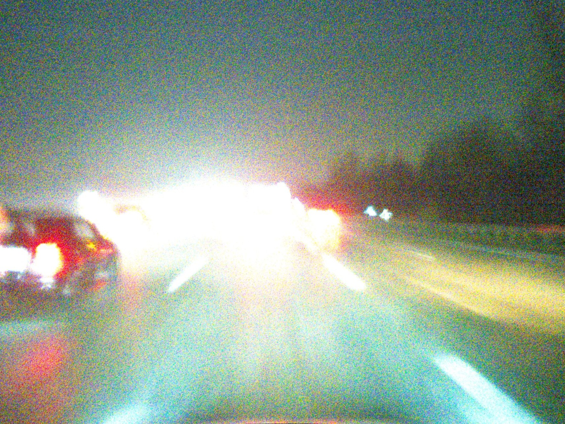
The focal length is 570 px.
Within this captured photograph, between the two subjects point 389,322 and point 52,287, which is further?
point 389,322

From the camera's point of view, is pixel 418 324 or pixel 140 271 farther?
pixel 140 271

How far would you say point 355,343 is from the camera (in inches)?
259

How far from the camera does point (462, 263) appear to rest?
16.9 metres

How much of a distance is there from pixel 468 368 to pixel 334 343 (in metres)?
1.56

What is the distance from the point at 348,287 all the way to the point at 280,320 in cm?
394

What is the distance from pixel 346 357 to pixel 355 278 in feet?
22.0

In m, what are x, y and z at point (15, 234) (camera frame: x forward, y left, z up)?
(7.00, 3.28, -0.26)

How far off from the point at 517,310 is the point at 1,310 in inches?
286

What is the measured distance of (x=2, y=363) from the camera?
225 inches

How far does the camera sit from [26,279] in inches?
270

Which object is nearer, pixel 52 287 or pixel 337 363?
pixel 337 363

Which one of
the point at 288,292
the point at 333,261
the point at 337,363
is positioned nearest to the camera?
the point at 337,363

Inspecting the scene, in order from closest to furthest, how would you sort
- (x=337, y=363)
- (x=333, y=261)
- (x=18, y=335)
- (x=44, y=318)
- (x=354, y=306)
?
(x=337, y=363)
(x=18, y=335)
(x=44, y=318)
(x=354, y=306)
(x=333, y=261)

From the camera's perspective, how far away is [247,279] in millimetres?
12410

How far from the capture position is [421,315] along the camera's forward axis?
8.31 meters

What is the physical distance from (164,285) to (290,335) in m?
5.18

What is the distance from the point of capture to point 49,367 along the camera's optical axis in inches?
217

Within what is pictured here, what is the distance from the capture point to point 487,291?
1115 centimetres

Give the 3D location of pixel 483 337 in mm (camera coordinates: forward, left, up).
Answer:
(7012, -2475, -1466)

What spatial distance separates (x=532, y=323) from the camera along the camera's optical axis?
311 inches

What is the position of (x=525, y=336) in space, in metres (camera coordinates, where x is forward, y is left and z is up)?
(6.95, -2.96, -1.45)

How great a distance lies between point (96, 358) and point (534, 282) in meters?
9.75
